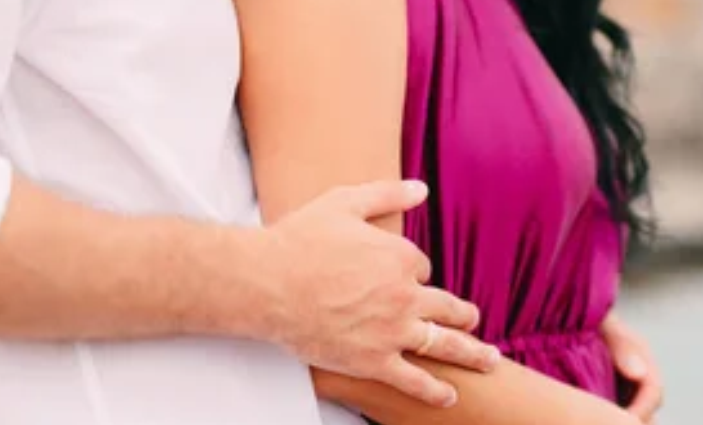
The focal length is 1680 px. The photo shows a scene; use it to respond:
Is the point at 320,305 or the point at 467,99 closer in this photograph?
the point at 320,305

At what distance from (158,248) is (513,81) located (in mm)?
368

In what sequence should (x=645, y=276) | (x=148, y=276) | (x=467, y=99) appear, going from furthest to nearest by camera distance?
(x=645, y=276)
(x=467, y=99)
(x=148, y=276)

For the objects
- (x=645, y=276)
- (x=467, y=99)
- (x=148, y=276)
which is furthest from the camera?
(x=645, y=276)

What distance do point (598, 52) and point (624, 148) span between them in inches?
3.7

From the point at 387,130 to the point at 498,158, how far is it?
0.35 ft

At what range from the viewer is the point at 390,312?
3.42 ft

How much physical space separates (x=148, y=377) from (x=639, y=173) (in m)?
0.67

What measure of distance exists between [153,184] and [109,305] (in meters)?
0.10

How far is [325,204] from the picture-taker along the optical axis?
3.42ft

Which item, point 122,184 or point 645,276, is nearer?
point 122,184

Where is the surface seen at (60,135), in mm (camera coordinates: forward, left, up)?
(1012, 172, 46)

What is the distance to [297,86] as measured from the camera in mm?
1100

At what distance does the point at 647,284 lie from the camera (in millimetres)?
5619

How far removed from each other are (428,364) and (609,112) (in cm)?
49

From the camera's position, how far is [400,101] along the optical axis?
1.15m

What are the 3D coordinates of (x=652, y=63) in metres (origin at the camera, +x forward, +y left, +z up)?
(5.71, -1.03, 0.51)

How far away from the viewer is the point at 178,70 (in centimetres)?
103

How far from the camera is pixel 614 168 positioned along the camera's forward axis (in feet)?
4.83

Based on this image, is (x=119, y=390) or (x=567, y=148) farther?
(x=567, y=148)

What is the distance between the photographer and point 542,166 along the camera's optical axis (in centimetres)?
122

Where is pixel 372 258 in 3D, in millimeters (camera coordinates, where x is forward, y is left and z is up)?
(1030, -13, -28)

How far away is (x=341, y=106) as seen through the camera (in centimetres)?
111
